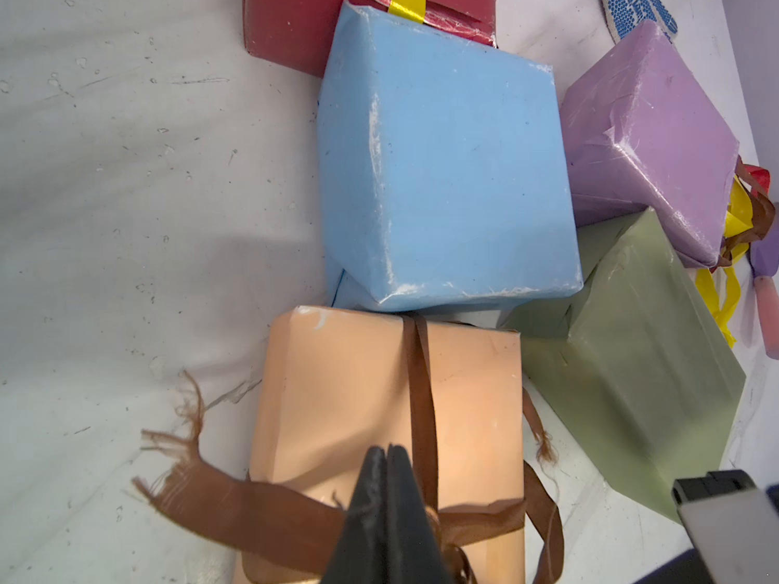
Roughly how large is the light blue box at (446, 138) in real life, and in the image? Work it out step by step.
True span ≈ 12.9 cm
Edges: (441, 32), (454, 303)
Span in the image = sqrt((454 - 441)^2 + (303 - 32)^2) = 271 px
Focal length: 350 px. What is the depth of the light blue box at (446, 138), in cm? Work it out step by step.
Depth = focal length * true span / span in the image = 350 * 12.9 / 271 = 16.7 cm
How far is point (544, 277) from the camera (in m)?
0.187
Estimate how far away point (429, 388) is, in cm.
16.2
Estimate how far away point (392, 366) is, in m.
0.157
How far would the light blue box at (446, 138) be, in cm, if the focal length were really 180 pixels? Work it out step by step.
Depth = focal length * true span / span in the image = 180 * 12.9 / 271 = 8.6 cm
